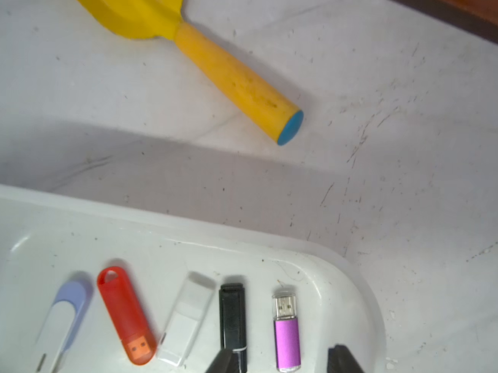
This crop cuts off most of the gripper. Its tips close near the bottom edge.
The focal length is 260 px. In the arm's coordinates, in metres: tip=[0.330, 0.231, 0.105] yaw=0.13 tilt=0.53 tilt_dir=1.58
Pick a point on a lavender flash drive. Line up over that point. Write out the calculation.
Lavender flash drive: at (284, 298)
Where the gripper would land: (274, 300)
Gap right in the picture ~ 0.007 m
Gap up in the picture ~ 0.001 m
Picture right, in the arm's axes = (cos(yaw), sin(yaw)) = (cos(0.13), sin(0.13)) = (0.992, 0.130)
Picture up, in the arm's axes = (-sin(yaw), cos(yaw)) = (-0.130, 0.992)
Move = gap right * picture right + gap up * picture up = 0.007 * (0.992, 0.130) + 0.001 * (-0.130, 0.992) = (0.007, 0.002) m
Goal = tip + move = (0.330, 0.231) + (0.007, 0.002) = (0.337, 0.233) m
Distance to move = sqrt(0.007**2 + 0.002**2) = 0.007 m
Lined up before the move (within 0.02 m)? 0.007 < 0.02, so yes
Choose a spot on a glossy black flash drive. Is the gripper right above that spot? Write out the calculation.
Glossy black flash drive: at (231, 295)
Where the gripper would land: (274, 300)
Gap right in the picture ~ -0.030 m
Gap up in the picture ~ 0.005 m
Picture right, in the arm's axes = (cos(yaw), sin(yaw)) = (cos(0.13), sin(0.13)) = (0.992, 0.130)
Picture up, in the arm's axes = (-sin(yaw), cos(yaw)) = (-0.130, 0.992)
Move = gap right * picture right + gap up * picture up = -0.030 * (0.992, 0.130) + 0.005 * (-0.130, 0.992) = (-0.030, 0.001) m
Goal = tip + move = (0.330, 0.231) + (-0.030, 0.001) = (0.300, 0.232) m
Distance to move = sqrt((-0.030)**2 + 0.001**2) = 0.030 m
Lined up (within 0.02 m)? 0.030 >= 0.02, so no
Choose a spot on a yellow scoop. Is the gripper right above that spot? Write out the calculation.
Yellow scoop: at (138, 15)
Where the gripper would land: (274, 300)
Gap right in the picture ~ -0.097 m
Gap up in the picture ~ 0.184 m
Picture right, in the arm's axes = (cos(yaw), sin(yaw)) = (cos(0.13), sin(0.13)) = (0.992, 0.130)
Picture up, in the arm's axes = (-sin(yaw), cos(yaw)) = (-0.130, 0.992)
Move = gap right * picture right + gap up * picture up = -0.097 * (0.992, 0.130) + 0.184 * (-0.130, 0.992) = (-0.120, 0.170) m
Goal = tip + move = (0.330, 0.231) + (-0.120, 0.170) = (0.210, 0.401) m
Distance to move = sqrt((-0.120)**2 + 0.170**2) = 0.208 m
Lined up (within 0.02 m)? 0.208 >= 0.02, so no
